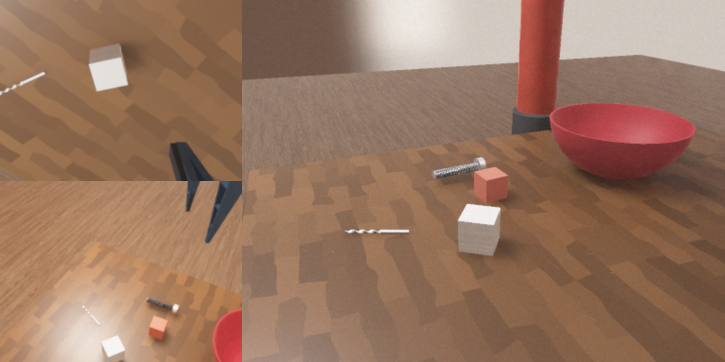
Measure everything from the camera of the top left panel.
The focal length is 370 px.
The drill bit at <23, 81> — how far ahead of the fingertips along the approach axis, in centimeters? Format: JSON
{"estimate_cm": 29.1}
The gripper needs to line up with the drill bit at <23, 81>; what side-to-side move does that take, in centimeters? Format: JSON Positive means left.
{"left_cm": 7.3}
